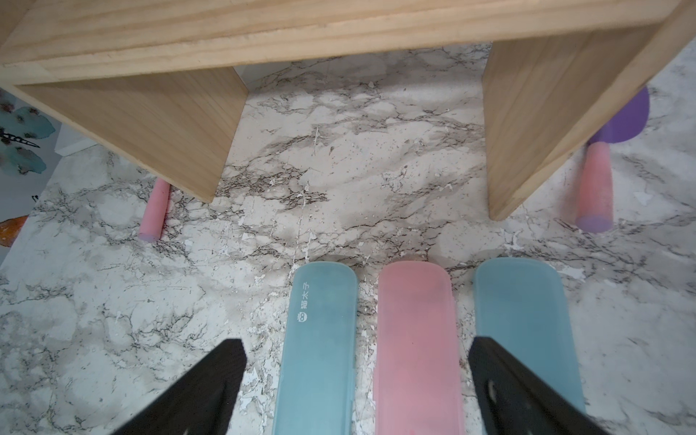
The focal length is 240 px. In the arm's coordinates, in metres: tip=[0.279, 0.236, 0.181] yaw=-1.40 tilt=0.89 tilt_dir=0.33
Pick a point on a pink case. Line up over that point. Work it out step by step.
Pink case: at (413, 338)
Going straight down, the gripper lands at: (381, 339)
Offset right in the picture ≈ 0.031 m
Offset up in the picture ≈ 0.002 m
Picture right, in the arm's axes = (cos(yaw), sin(yaw)) = (cos(-1.40), sin(-1.40)) = (0.170, -0.985)
Picture up, in the arm's axes = (-sin(yaw), cos(yaw)) = (0.985, 0.170)
Move = offset right × picture right + offset up × picture up = 0.031 × (0.170, -0.985) + 0.002 × (0.985, 0.170) = (0.007, -0.030) m
Goal = tip + move = (0.279, 0.236) + (0.007, -0.030) = (0.286, 0.206) m
Length of the move = √(0.007² + (-0.030)²) = 0.031 m
Lined up before the move (within 0.02 m)? 0.031 ≥ 0.02, so no
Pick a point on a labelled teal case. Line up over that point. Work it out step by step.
Labelled teal case: at (319, 338)
Going straight down, the gripper lands at: (381, 339)
Offset right in the picture ≈ -0.064 m
Offset up in the picture ≈ 0.000 m
Picture right, in the arm's axes = (cos(yaw), sin(yaw)) = (cos(-1.40), sin(-1.40)) = (0.170, -0.985)
Picture up, in the arm's axes = (-sin(yaw), cos(yaw)) = (0.985, 0.170)
Move = offset right × picture right + offset up × picture up = -0.064 × (0.170, -0.985) + 0.000 × (0.985, 0.170) = (-0.011, 0.063) m
Goal = tip + move = (0.279, 0.236) + (-0.011, 0.063) = (0.268, 0.299) m
Length of the move = √((-0.011)² + 0.063²) = 0.064 m
Lined up before the move (within 0.02 m)? 0.064 ≥ 0.02, so no
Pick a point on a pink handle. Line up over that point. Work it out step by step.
Pink handle: at (154, 210)
Going straight down, the gripper lands at: (381, 339)
Offset right in the picture ≈ -0.321 m
Offset up in the picture ≈ 0.152 m
Picture right, in the arm's axes = (cos(yaw), sin(yaw)) = (cos(-1.40), sin(-1.40)) = (0.170, -0.985)
Picture up, in the arm's axes = (-sin(yaw), cos(yaw)) = (0.985, 0.170)
Move = offset right × picture right + offset up × picture up = -0.321 × (0.170, -0.985) + 0.152 × (0.985, 0.170) = (0.095, 0.342) m
Goal = tip + move = (0.279, 0.236) + (0.095, 0.342) = (0.374, 0.578) m
Length of the move = √(0.095² + 0.342²) = 0.355 m
Lined up before the move (within 0.02 m)? 0.355 ≥ 0.02, so no
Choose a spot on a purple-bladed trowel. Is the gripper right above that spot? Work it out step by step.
Purple-bladed trowel: at (599, 181)
Going straight down, the gripper lands at: (381, 339)
Offset right in the picture ≈ 0.219 m
Offset up in the picture ≈ 0.136 m
Picture right, in the arm's axes = (cos(yaw), sin(yaw)) = (cos(-1.40), sin(-1.40)) = (0.170, -0.985)
Picture up, in the arm's axes = (-sin(yaw), cos(yaw)) = (0.985, 0.170)
Move = offset right × picture right + offset up × picture up = 0.219 × (0.170, -0.985) + 0.136 × (0.985, 0.170) = (0.171, -0.193) m
Goal = tip + move = (0.279, 0.236) + (0.171, -0.193) = (0.450, 0.043) m
Length of the move = √(0.171² + (-0.193)²) = 0.258 m
Lined up (within 0.02 m)? 0.258 ≥ 0.02, so no
